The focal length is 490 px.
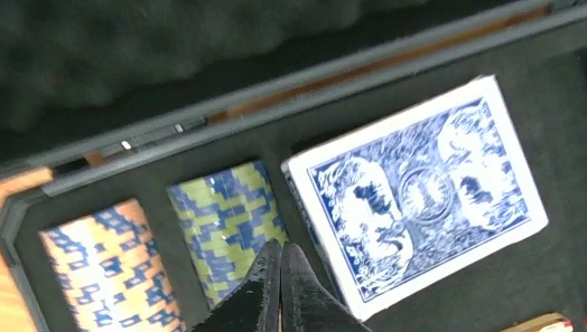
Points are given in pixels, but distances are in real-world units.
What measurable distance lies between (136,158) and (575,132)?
0.20m

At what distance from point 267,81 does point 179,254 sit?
0.251 feet

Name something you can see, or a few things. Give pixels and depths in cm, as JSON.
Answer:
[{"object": "blue card deck", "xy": [418, 192], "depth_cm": 19.1}]

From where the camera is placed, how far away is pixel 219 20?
0.600 feet

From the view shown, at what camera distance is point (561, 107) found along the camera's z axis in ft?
0.74

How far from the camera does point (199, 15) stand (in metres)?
0.18

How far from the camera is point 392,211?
187 millimetres

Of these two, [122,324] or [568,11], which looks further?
[568,11]

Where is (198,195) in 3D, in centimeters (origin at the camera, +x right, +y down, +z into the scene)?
(-3.5, 1.1, 17.6)

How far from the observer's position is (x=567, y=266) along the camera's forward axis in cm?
21.0

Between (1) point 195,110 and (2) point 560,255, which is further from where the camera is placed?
(2) point 560,255

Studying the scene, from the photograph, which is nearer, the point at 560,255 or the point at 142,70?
the point at 142,70

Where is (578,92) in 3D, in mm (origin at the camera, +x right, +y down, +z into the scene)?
(132, -34, 228)

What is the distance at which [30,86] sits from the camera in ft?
0.58

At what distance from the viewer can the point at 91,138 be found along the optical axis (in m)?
0.18

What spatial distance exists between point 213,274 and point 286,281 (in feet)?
0.27

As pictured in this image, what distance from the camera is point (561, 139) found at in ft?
0.75

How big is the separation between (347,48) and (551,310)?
0.474ft
